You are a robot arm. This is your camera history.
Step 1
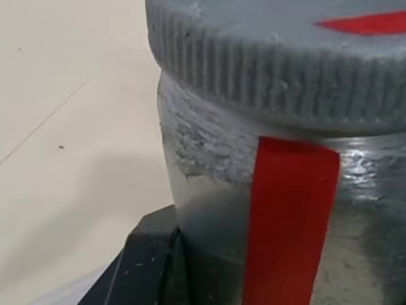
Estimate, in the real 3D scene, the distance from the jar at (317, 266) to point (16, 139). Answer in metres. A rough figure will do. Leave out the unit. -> 0.40
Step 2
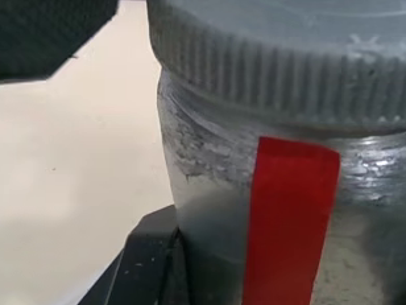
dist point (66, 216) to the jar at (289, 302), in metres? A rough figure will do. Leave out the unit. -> 0.32
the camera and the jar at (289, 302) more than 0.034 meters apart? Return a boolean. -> true
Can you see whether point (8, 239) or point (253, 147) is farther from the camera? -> point (8, 239)
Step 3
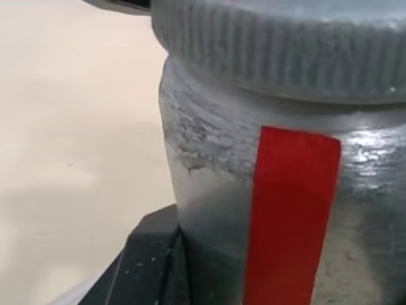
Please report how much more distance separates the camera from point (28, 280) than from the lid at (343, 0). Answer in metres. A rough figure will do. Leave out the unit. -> 0.27
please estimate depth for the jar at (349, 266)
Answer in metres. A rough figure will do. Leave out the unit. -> 0.06
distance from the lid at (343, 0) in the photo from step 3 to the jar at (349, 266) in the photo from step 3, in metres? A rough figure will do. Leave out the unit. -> 0.03
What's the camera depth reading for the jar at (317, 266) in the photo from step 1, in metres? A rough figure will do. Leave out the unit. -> 0.06
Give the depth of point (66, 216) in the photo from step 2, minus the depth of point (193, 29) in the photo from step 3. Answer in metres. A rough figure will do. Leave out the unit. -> 0.31
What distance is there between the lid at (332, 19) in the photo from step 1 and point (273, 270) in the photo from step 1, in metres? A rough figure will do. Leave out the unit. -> 0.03
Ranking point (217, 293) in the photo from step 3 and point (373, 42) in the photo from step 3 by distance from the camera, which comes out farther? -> point (217, 293) in the photo from step 3
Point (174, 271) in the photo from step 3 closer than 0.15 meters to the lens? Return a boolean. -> true
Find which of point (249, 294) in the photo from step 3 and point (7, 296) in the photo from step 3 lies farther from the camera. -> point (7, 296) in the photo from step 3
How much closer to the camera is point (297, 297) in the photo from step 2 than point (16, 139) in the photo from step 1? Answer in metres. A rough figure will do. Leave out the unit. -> 0.36
